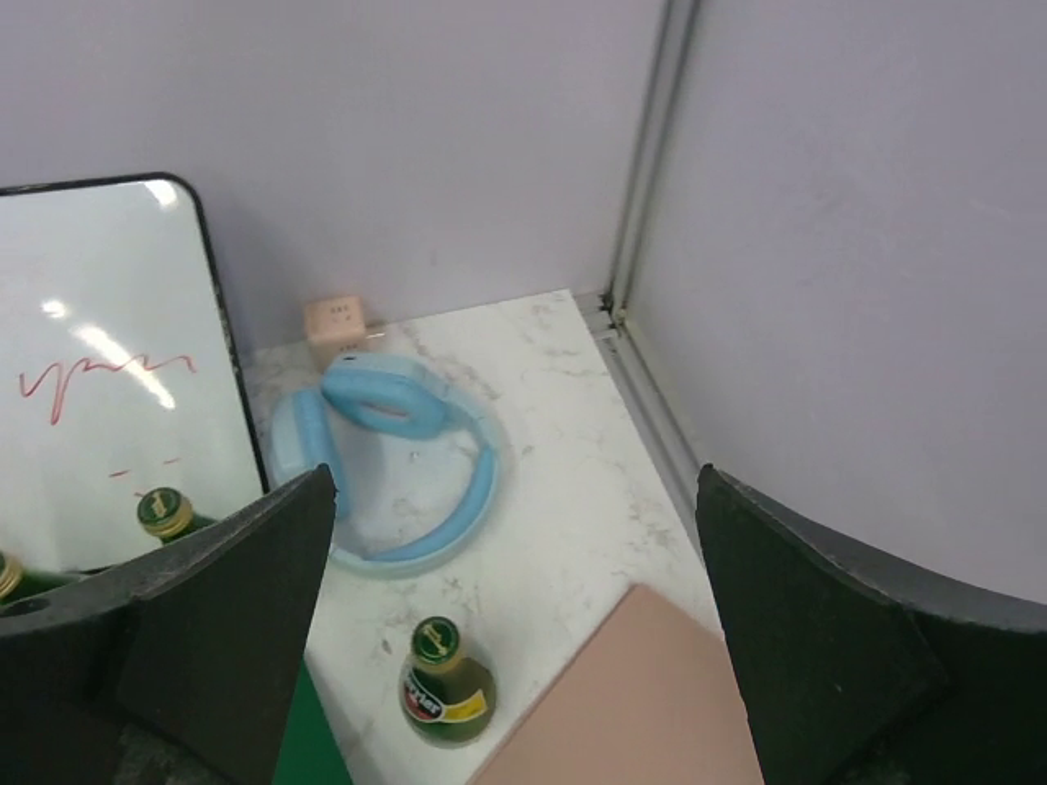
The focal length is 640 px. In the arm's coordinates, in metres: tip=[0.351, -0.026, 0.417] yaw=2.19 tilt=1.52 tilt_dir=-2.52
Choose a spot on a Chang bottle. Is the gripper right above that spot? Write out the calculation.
Chang bottle: at (449, 695)
Spot straight below the gripper: (507, 753)
Offset right in the picture: about -0.034 m
Offset up in the picture: about 0.012 m
Picture right, in the arm's axes = (cos(yaw), sin(yaw)) = (cos(2.19), sin(2.19)) = (-0.580, 0.814)
Picture up, in the arm's axes = (-sin(yaw), cos(yaw)) = (-0.814, -0.580)
Move = offset right * picture right + offset up * picture up = -0.034 * (-0.580, 0.814) + 0.012 * (-0.814, -0.580) = (0.010, -0.035) m
New position = tip + move = (0.351, -0.026) + (0.010, -0.035) = (0.361, -0.061) m
Distance to move = sqrt(0.010^2 + (-0.035)^2) = 0.036 m
Lined up (within 0.02 m)? 0.036 >= 0.02, so no
